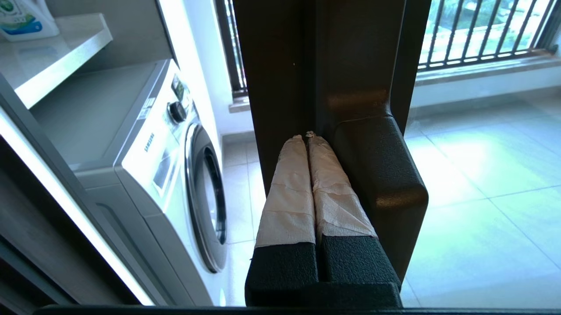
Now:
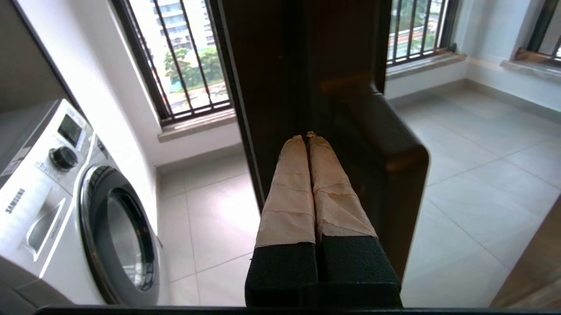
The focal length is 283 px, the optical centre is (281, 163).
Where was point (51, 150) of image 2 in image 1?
[168, 104]
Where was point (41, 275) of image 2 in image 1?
[164, 211]
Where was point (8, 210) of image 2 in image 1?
[146, 149]
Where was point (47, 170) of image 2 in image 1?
[166, 120]
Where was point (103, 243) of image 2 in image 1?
[200, 193]
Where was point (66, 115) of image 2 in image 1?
[175, 74]
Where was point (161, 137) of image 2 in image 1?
[231, 107]
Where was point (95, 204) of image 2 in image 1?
[194, 157]
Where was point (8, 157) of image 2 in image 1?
[138, 104]
